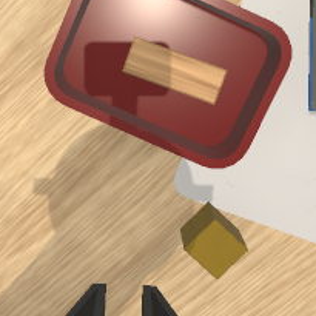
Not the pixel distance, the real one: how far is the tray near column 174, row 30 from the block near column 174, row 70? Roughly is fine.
3 cm
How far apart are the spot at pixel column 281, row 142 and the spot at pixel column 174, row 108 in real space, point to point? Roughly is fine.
8 cm
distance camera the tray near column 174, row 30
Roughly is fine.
32 cm
